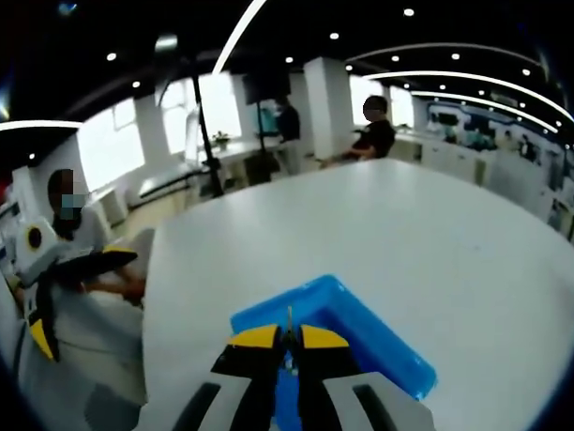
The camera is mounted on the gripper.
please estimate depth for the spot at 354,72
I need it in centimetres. Roughly 375.7 centimetres
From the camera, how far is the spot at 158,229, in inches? Roughly 20.3 inches
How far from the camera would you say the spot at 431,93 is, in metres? Roughly 3.671 metres
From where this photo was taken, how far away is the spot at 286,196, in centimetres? Roughly 59.9 centimetres
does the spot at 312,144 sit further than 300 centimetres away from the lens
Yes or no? Yes
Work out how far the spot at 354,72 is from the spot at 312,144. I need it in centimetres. Roughly 227.2 centimetres
